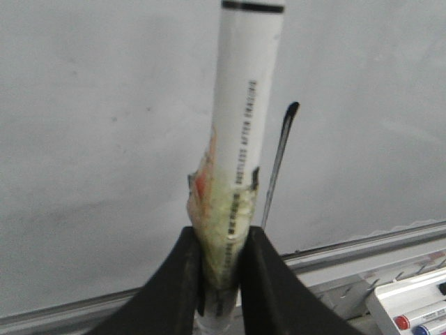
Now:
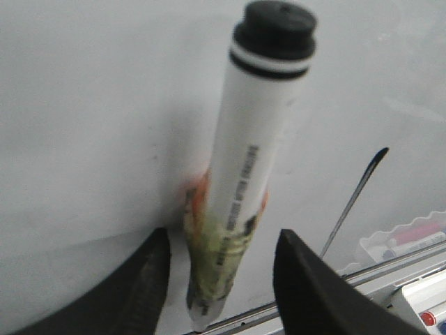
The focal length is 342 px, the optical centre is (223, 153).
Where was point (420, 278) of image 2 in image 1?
[394, 280]
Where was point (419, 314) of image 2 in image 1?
[393, 318]
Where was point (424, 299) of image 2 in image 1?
[401, 304]
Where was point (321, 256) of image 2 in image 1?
[263, 222]
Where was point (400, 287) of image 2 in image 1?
[373, 288]
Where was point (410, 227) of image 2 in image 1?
[355, 205]
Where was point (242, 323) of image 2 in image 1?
hidden
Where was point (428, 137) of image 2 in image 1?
[337, 98]
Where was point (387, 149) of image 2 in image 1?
[297, 103]
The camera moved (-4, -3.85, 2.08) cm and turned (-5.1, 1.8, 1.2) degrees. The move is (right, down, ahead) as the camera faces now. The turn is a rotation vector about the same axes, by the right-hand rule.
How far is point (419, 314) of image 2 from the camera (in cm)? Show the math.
In image 1: (393, 318)
Lens distortion: small
Corrected for the turn = (393, 318) rotated by (5.1, -1.8, -1.2) degrees = (377, 277)
Parallax in x = 377 - 419 = -42 px
Pixels from centre = 377 - 223 = 154 px
Depth = (focal length * move right - pixels from centre * move ahead) / parallax = (342 * (-4) - 154 * 2.08) / (-42) = (-1368 - 320.32) / (-42) = -1688.32 / (-42) = 40.2 cm
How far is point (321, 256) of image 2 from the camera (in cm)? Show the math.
In image 1: (263, 222)
Lens distortion: small
Corrected for the turn = (263, 222) rotated by (5.1, -1.8, -1.2) degrees = (253, 190)
Parallax in x = 253 - 321 = -68 px
Pixels from centre = 253 - 223 = 30 px
Depth = (focal length * move right - pixels from centre * move ahead) / parallax = (342 * (-4) - 30 * 2.08) / (-68) = (-1368 - 62.4) / (-68) = -1430.4 / (-68) = 21.0 cm
